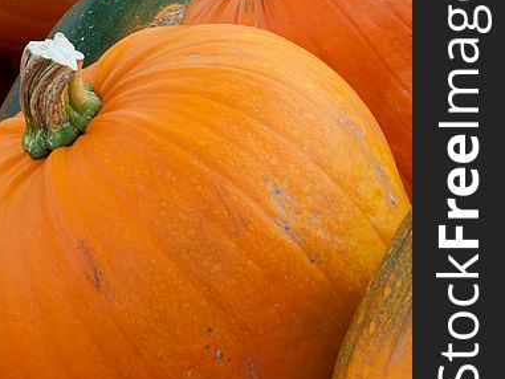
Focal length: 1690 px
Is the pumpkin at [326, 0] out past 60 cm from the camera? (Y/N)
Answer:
Y
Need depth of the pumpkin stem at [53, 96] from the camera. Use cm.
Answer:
109.7 cm
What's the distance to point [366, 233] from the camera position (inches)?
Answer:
42.6 in
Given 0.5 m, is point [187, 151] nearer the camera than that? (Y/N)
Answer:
N
